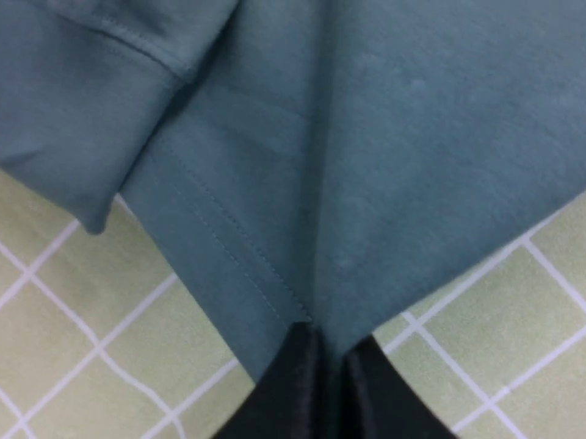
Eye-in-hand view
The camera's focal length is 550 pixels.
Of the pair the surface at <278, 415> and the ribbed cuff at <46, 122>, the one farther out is the ribbed cuff at <46, 122>.
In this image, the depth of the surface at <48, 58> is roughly 17 cm.
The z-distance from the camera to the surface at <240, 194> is 16 cm.
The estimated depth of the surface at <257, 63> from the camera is 16 cm.
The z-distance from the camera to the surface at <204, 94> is 17 cm.
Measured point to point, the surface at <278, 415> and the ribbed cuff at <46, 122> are 13 cm apart.
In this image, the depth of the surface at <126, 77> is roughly 17 cm.
